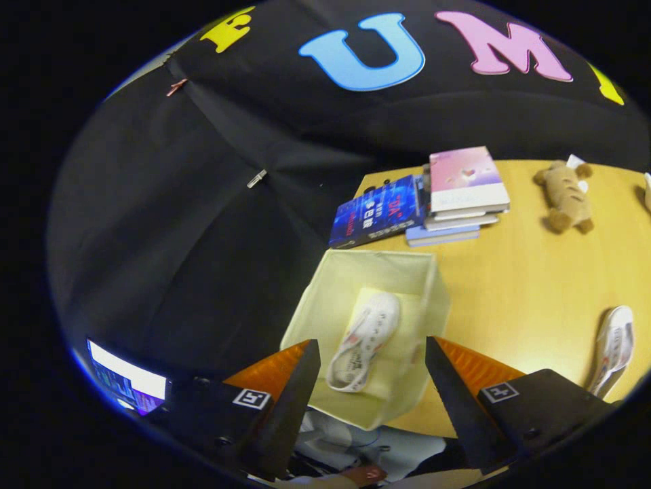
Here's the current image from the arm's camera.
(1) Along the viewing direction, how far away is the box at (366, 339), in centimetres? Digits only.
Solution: 34
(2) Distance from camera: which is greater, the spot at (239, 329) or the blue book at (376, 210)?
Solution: spot at (239, 329)
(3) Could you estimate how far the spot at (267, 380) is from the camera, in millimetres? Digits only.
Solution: 91
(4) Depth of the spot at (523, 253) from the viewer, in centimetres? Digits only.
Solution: 31
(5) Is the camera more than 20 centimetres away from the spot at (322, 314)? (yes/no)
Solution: yes
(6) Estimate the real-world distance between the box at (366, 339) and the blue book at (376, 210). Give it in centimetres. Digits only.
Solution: 35
